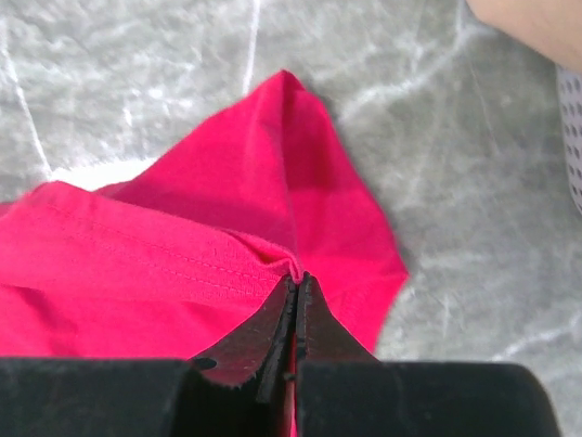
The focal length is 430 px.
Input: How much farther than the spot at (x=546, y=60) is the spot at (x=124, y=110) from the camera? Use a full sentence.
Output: The distance from the camera to the spot at (x=124, y=110) minus the distance to the spot at (x=546, y=60) comes out to 0.036 metres.
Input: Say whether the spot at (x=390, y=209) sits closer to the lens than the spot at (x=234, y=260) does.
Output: no
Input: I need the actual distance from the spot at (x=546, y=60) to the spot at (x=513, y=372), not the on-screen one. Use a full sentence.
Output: As the crow flies, the spot at (x=546, y=60) to the spot at (x=513, y=372) is 0.263 metres.
